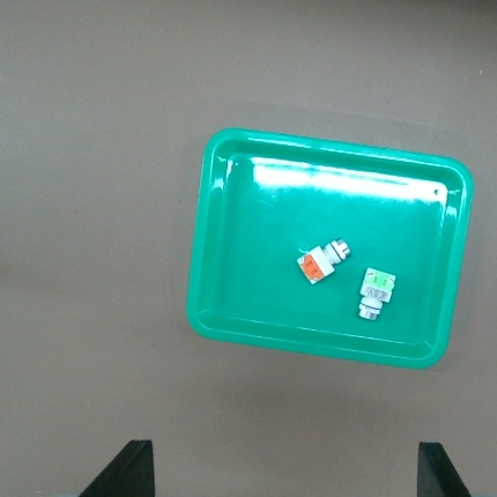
The green tray is approximately 332mm in width.
